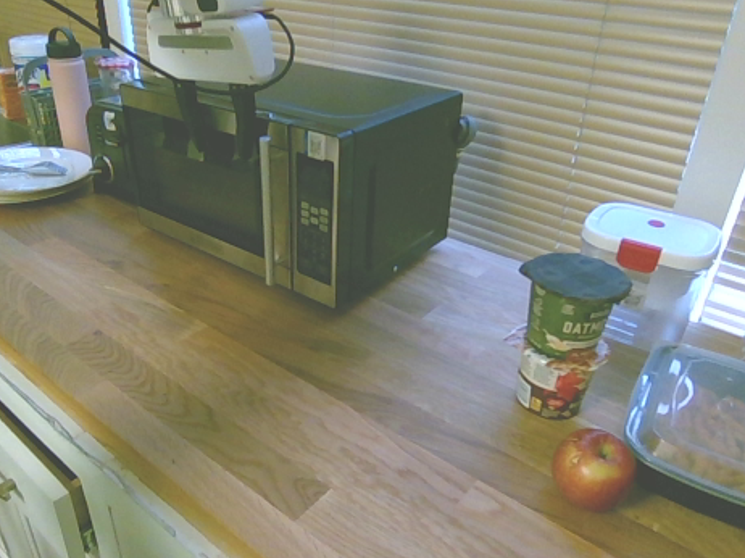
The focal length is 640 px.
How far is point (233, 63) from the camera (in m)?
0.732
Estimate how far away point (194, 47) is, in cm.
76.5
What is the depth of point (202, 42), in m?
0.756
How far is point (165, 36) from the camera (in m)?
0.797
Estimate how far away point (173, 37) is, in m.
0.787
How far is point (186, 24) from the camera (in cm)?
73.8
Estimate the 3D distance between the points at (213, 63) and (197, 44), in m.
0.034
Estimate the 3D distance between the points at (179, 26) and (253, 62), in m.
0.111
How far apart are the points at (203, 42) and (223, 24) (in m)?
0.058
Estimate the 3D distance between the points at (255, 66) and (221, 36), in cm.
5.9
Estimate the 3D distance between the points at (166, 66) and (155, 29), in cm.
4.5
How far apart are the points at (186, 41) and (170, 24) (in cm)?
2.9
